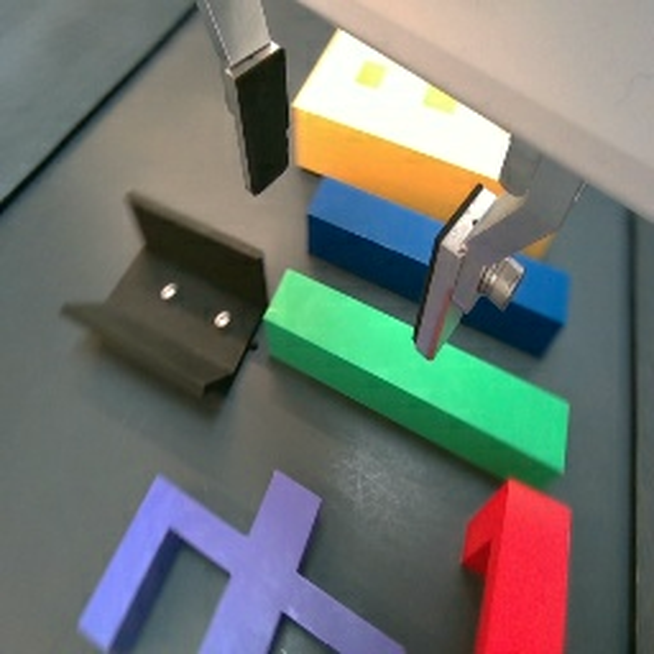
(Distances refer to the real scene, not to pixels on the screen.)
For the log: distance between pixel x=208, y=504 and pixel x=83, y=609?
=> 8.1 cm
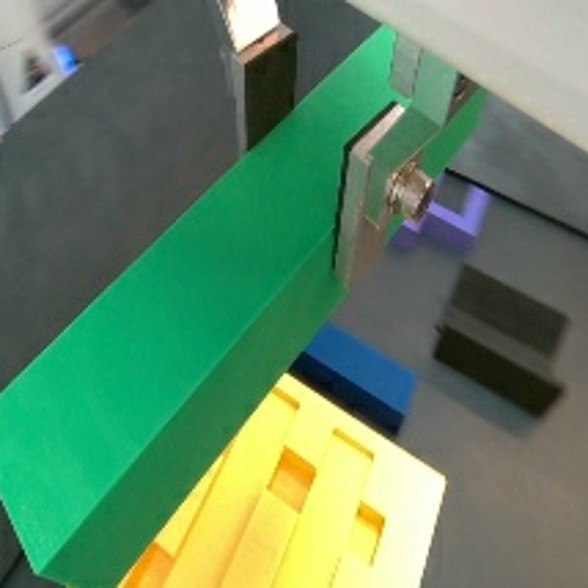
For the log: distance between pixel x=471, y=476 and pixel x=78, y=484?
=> 39.8 cm
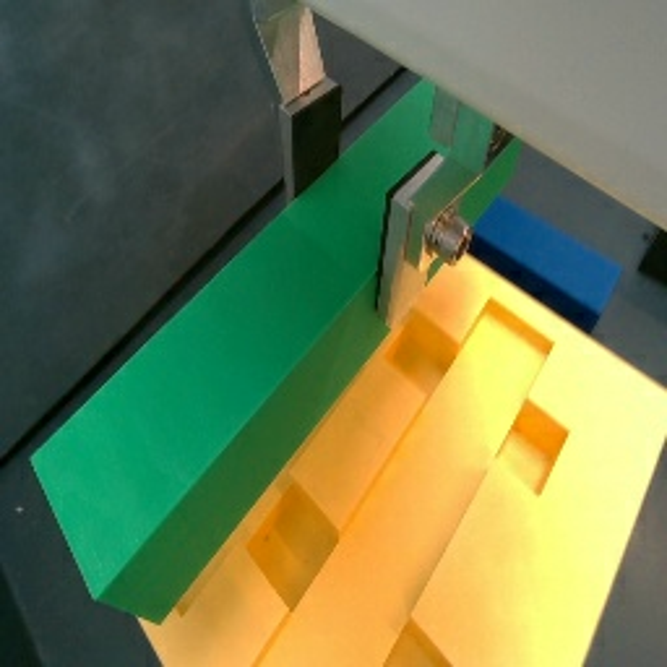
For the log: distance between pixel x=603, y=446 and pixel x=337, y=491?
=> 13.0 cm
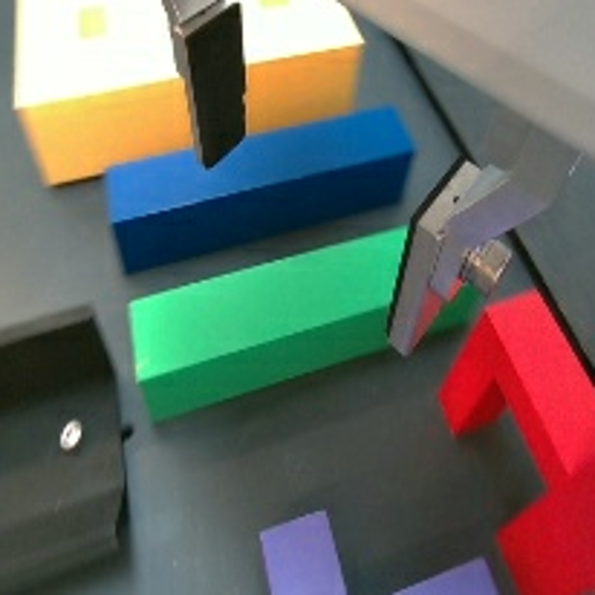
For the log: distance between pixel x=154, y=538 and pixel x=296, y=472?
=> 7.5 cm
